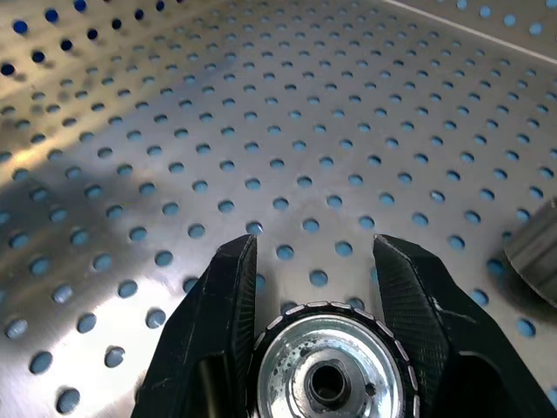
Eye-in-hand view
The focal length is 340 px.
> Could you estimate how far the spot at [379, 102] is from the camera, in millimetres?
About 179 mm
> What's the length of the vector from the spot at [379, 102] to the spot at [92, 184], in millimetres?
About 144 mm
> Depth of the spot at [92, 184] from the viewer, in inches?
About 5.7 in
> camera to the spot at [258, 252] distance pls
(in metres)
About 0.128 m
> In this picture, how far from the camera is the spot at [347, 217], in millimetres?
About 137 mm
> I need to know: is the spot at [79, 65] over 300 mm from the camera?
No
